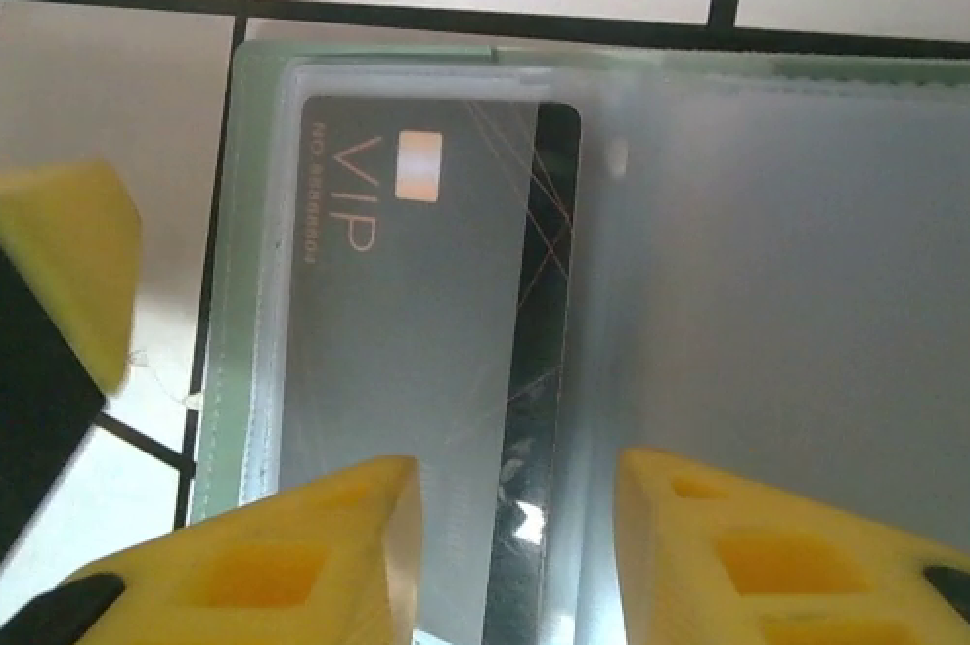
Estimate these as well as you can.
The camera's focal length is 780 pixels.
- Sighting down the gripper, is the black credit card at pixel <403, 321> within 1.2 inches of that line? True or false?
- true
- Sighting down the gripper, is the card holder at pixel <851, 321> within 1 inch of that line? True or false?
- false
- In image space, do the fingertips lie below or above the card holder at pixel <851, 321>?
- below
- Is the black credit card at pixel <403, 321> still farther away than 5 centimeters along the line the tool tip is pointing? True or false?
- false
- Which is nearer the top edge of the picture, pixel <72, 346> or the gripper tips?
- pixel <72, 346>
